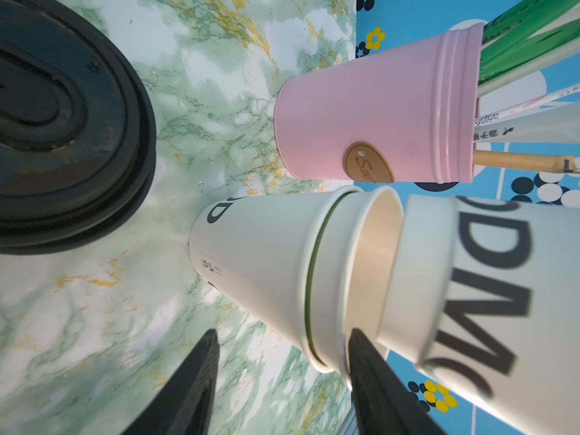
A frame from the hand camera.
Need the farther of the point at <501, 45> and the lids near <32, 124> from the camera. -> the point at <501, 45>
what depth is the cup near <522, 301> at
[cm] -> 6.7cm
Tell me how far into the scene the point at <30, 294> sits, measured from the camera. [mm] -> 113mm
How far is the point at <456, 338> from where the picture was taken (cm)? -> 7.4cm
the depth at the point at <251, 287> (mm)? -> 124mm
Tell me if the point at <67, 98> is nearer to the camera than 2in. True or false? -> false
